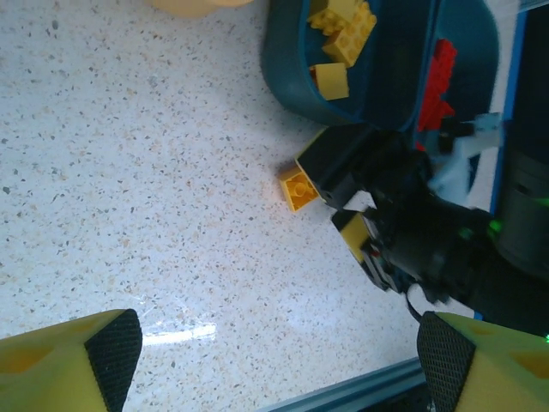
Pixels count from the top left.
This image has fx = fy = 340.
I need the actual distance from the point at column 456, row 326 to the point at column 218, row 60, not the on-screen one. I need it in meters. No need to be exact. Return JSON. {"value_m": 0.26}
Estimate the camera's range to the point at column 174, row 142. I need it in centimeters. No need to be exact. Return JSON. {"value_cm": 26}
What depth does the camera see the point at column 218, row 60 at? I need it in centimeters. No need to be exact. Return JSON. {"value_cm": 27}
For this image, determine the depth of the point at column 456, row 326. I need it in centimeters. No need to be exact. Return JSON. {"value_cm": 8}
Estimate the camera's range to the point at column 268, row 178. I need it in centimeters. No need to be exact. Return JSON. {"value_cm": 31}
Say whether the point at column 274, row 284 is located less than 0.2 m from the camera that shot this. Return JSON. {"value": false}
